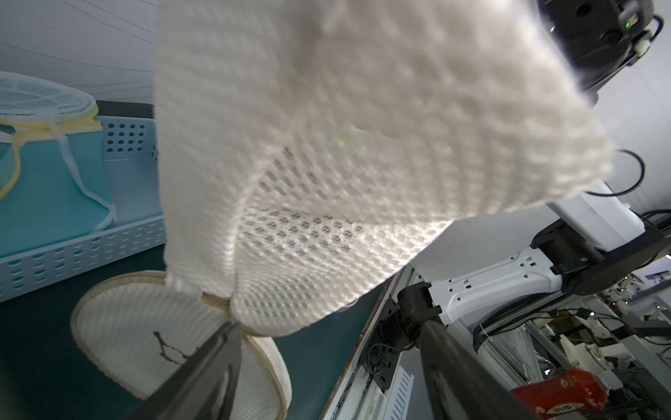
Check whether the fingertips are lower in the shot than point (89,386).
no
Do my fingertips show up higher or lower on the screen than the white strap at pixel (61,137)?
lower
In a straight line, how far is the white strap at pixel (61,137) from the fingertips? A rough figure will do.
~43 centimetres
